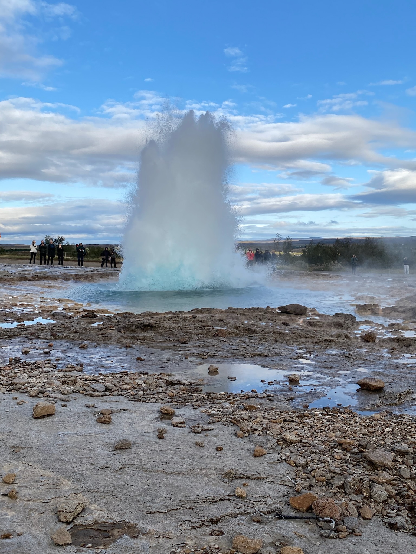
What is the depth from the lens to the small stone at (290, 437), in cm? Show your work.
Edges: (281, 437), (300, 439)
Physical span parallel to the image plane ≈ 16.2 cm
Apparent span = √((300 − 281)² + (439 − 437)²) = 19 px
Focal length ≈ 450 px
Distance = focal length × physical span / apparent span = 450 × 16.2 / 19 = 383.7 cm
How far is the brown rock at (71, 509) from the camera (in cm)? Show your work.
Edges: (58, 517), (85, 505)
Physical span parallel to the image plane ≈ 18.6 cm
Apparent span = √((85 − 58)² + (517 − 505)²) = 30 px
Distance = focal length × physical span / apparent span = 450 × 18.6 / 30 = 279.0 cm
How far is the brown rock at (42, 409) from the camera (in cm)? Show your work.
Edges: (32, 410), (55, 409)
Physical span parallel to the image plane ≈ 21.9 cm
Apparent span = √((55 − 32)² + (410 − 409)²) = 23 px
Distance = focal length × physical span / apparent span = 450 × 21.9 / 23 = 428.5 cm
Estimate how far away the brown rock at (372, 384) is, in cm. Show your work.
Edges: (357, 384), (385, 384)
Physical span parallel to the image plane ≈ 35.1 cm
Apparent span = 385 − 357 = 28 px
Distance = focal length × physical span / apparent span = 450 × 35.1 / 28 = 564.1 cm
